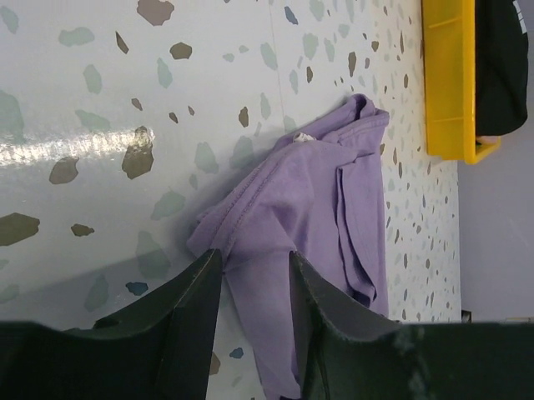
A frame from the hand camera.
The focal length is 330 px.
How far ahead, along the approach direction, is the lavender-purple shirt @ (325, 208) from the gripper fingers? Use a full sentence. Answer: Along where the gripper points, the separation between its tips and the lavender-purple shirt @ (325, 208) is 8.3 centimetres.
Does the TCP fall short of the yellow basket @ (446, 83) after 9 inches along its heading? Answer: yep
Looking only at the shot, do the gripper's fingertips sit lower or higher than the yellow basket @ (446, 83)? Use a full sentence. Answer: In the shot, the gripper's fingertips appear lower than the yellow basket @ (446, 83).
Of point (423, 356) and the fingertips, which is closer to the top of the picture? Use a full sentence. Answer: The fingertips are closer to the top edge than point (423, 356).
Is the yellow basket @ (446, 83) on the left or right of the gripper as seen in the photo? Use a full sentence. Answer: The yellow basket @ (446, 83) lies to the gripper's right.
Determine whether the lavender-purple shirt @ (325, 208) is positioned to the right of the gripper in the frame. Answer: yep
